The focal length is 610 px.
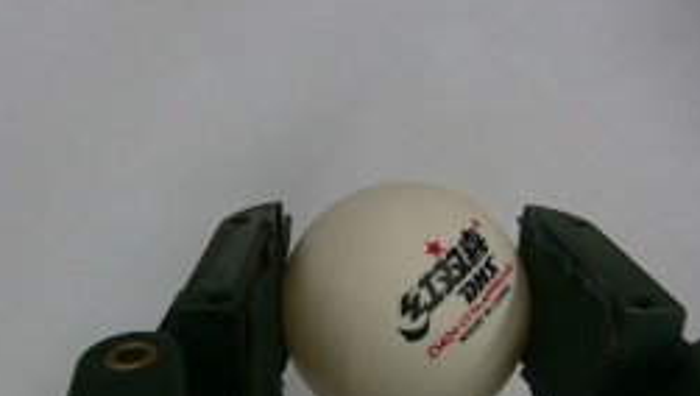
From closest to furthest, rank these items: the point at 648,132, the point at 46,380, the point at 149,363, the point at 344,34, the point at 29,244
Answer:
the point at 149,363 < the point at 46,380 < the point at 29,244 < the point at 648,132 < the point at 344,34

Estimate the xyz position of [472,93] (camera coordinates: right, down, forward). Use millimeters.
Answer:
(53, -45, 268)

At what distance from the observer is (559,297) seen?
0.09 m

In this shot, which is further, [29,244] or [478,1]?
[478,1]

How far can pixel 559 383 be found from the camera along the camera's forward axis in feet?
0.27

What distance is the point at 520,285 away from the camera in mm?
89

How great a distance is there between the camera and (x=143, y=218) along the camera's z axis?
243mm

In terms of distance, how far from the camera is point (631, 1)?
0.948ft

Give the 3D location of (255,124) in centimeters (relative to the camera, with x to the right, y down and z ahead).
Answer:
(-4.1, -3.1, 26.1)

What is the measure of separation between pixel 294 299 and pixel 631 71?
237mm

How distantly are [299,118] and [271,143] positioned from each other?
0.055 feet

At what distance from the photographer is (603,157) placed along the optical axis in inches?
10.01

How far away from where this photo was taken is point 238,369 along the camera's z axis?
0.07m

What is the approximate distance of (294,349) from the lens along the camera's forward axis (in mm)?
91

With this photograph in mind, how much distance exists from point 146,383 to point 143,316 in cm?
17.3

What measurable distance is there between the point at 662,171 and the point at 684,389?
0.681 feet

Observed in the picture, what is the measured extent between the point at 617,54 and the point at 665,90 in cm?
2.6

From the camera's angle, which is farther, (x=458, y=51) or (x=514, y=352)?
(x=458, y=51)

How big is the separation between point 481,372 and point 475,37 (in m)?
0.22

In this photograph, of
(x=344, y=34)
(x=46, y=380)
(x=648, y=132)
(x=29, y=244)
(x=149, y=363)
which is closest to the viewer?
(x=149, y=363)

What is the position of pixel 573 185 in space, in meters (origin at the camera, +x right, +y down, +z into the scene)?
(0.091, -0.005, 0.249)

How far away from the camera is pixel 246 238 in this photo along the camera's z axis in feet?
0.30

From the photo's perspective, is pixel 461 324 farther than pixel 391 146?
No
